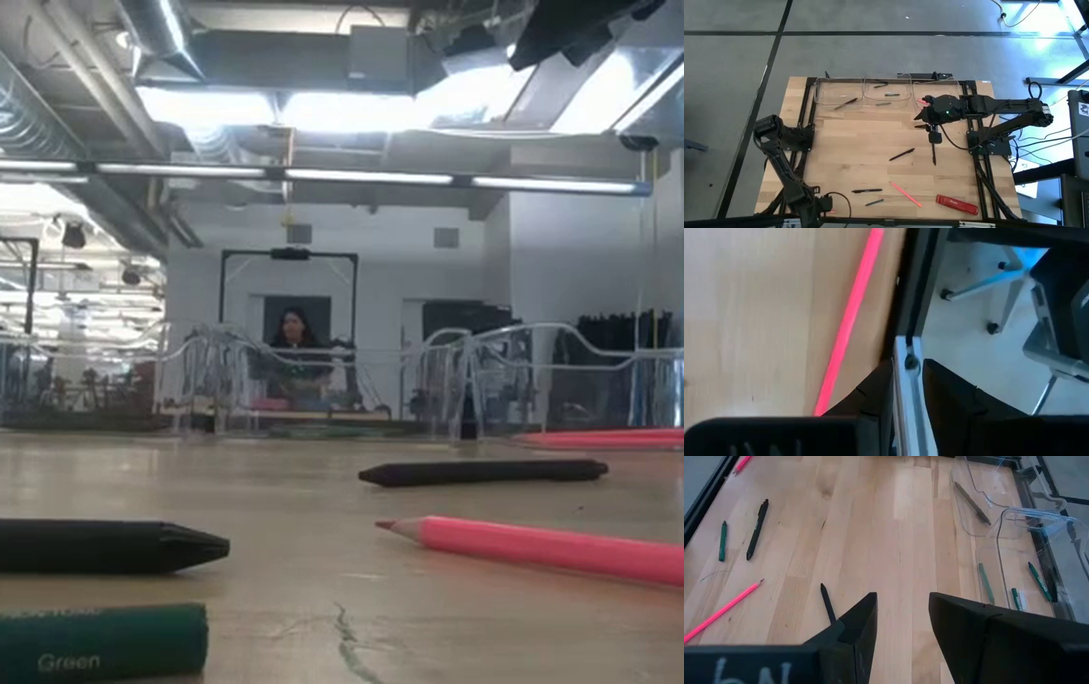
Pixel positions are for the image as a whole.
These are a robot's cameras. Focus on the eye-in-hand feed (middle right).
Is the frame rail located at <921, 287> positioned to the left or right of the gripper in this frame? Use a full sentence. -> To grasp the frame rail located at <921, 287>, the jaws have to slide right.
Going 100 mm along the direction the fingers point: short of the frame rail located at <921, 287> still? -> No.
